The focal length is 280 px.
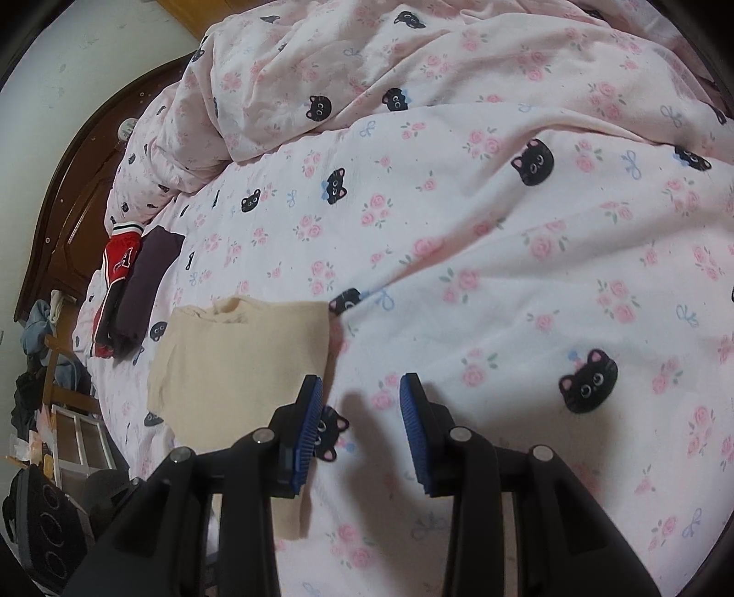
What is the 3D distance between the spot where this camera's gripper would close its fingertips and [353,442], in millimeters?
35

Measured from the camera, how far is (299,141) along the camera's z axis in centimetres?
26.5

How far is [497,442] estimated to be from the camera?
108 millimetres

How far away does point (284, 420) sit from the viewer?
8.8cm

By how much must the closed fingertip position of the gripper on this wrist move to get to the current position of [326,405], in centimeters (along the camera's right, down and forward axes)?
(-2.0, 1.8, 2.2)

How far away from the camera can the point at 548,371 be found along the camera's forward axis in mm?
107

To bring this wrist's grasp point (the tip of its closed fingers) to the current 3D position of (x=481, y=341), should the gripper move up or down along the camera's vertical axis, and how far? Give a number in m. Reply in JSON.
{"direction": "up", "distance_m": 0.020}

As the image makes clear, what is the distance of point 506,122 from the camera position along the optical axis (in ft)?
0.424

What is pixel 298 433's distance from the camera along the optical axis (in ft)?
0.268

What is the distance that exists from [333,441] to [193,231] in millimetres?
427

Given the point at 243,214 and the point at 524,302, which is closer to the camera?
the point at 524,302

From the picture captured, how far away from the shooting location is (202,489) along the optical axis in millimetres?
62

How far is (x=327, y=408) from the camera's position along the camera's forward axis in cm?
15.0

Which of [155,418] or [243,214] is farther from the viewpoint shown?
[243,214]

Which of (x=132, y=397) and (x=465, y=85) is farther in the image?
(x=132, y=397)

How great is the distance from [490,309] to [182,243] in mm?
483

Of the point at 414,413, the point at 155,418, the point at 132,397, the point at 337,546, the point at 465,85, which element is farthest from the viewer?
the point at 132,397

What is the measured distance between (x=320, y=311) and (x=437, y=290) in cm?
7.1

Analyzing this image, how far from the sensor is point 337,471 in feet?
0.434

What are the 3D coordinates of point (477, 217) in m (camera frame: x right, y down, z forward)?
(0.066, -0.051, 0.142)

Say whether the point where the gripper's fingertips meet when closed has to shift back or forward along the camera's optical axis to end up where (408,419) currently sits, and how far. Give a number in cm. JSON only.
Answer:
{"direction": "back", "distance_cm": 2.9}

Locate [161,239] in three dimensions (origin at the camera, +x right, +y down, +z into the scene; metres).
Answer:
(-0.333, -0.116, 0.378)

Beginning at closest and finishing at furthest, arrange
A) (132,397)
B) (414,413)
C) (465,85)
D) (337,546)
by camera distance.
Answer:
1. (414,413)
2. (337,546)
3. (465,85)
4. (132,397)

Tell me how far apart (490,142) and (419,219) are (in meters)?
0.070

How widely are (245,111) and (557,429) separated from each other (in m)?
0.379

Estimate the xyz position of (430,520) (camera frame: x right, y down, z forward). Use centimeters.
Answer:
(3.4, 10.3, 10.5)

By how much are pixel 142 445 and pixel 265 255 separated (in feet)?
0.815
